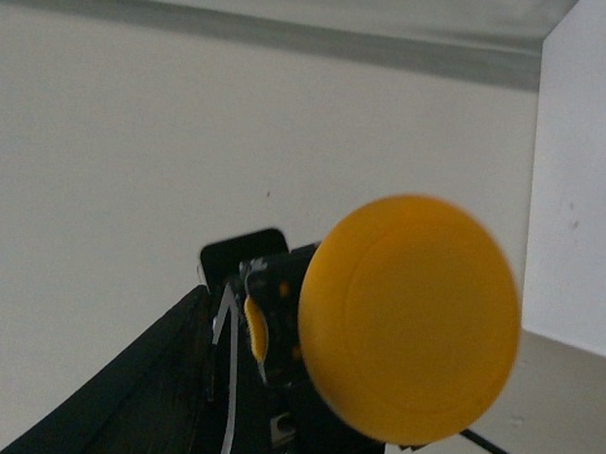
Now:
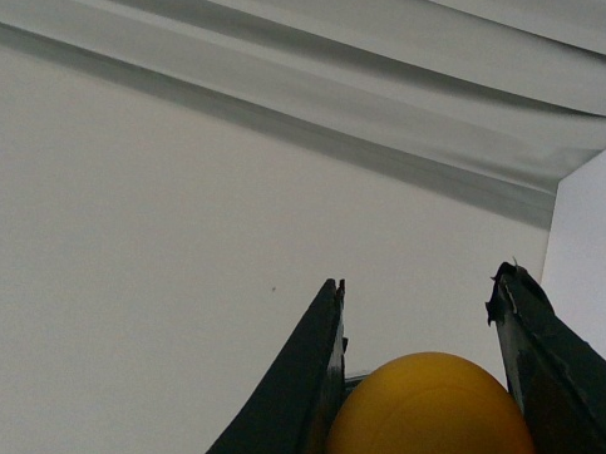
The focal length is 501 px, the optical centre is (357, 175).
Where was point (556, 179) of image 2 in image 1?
[540, 39]
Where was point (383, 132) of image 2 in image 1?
[353, 16]
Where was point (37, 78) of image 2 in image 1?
out of view
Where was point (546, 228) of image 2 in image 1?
[535, 91]
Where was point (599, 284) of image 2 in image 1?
[590, 130]
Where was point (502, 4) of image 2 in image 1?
out of view
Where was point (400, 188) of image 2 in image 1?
[381, 73]
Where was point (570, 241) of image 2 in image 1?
[559, 96]
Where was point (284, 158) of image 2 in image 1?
[256, 62]
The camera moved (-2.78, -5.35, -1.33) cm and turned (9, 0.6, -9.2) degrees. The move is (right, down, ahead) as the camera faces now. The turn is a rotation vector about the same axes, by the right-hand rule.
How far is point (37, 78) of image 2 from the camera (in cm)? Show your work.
Same point in image 1: out of view, so can't triangulate
Depth ≈ 85.5 cm
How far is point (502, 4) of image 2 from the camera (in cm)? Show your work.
Same point in image 1: out of view, so can't triangulate
Depth ≈ 50.1 cm
